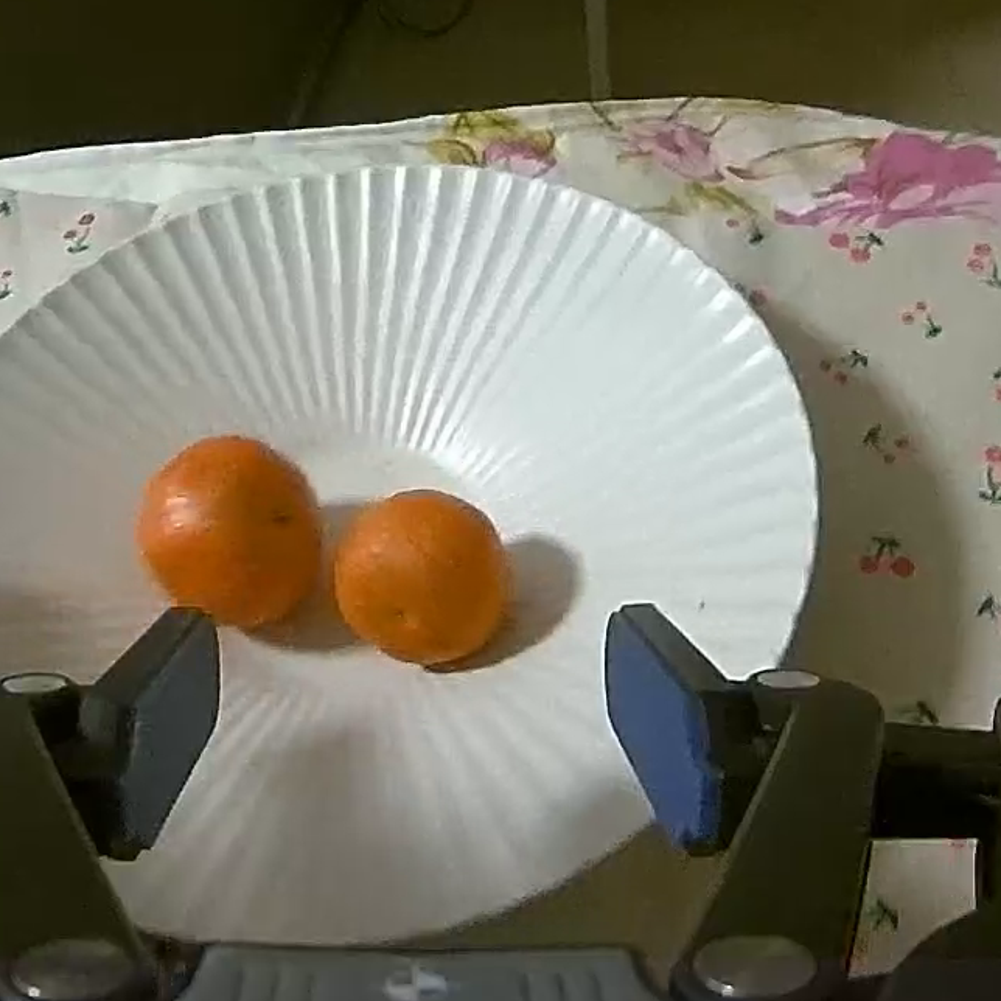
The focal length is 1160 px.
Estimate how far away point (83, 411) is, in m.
0.30
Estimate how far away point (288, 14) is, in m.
0.91
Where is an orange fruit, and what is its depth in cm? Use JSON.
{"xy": [226, 523], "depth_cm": 24.7}
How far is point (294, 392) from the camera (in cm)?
30.8
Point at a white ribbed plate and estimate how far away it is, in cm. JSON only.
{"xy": [501, 339], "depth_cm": 29.8}
